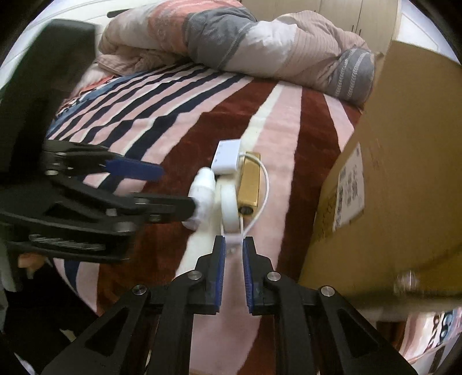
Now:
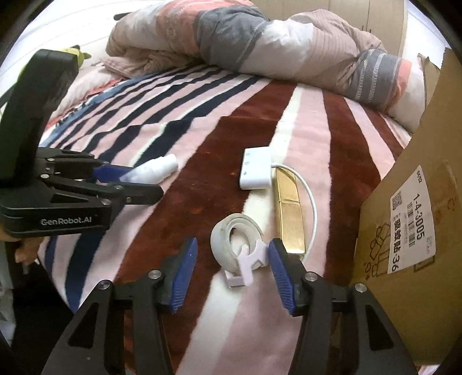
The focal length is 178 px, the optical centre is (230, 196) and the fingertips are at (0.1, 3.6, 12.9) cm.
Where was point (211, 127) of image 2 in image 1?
[193, 122]
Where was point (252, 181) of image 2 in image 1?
[221, 167]
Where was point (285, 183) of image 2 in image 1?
[249, 167]
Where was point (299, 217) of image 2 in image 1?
[256, 188]
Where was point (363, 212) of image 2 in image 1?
[322, 191]
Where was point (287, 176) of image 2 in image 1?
[253, 162]
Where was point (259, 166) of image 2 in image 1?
[228, 156]
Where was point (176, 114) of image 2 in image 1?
[164, 110]
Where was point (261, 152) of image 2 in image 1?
[231, 144]
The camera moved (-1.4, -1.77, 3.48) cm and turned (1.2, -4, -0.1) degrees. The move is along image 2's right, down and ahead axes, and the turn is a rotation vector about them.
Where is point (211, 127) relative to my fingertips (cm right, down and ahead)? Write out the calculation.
Same point in image 1: (193, 122)
Lens distortion: small
Corrected for the turn = (193, 122) rotated by (-1.2, 4, 0.1) degrees = (206, 127)
Parallax in x = 206 - 211 = -5 px, too small to triangulate
Depth ≈ 22.3 cm
Right of the camera ≈ -2.5 cm
Down from the camera ≈ -9.1 cm
Offset = (right, down, depth) - fingertips = (-2.5, -9.1, 22.3) - (0.1, 3.6, 12.9) = (-2.6, -12.7, 9.4) cm
Between the fingers? no
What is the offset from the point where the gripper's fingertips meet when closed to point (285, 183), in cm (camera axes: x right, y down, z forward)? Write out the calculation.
Same point in image 1: (249, 167)
Lens distortion: small
Corrected for the turn = (249, 167) rotated by (-1.2, 4, 0.1) degrees = (262, 171)
Parallax in x = 262 - 285 = -23 px
Pixels from centre = 262 - 230 = 32 px
Depth = (focal length * move right - pixels from centre * move ahead) / parallax = (178 * (-1.4) - 32 * 3.48) / (-23) = (-249.2 - 111.36) / (-23) = -360.56 / (-23) = 15.7 cm
Right of the camera ≈ 5.0 cm
Down from the camera ≈ -1.2 cm
Offset = (right, down, depth) - fingertips = (5.0, -1.2, 15.7) - (0.1, 3.6, 12.9) = (4.9, -4.8, 2.8) cm
Between the fingers? no
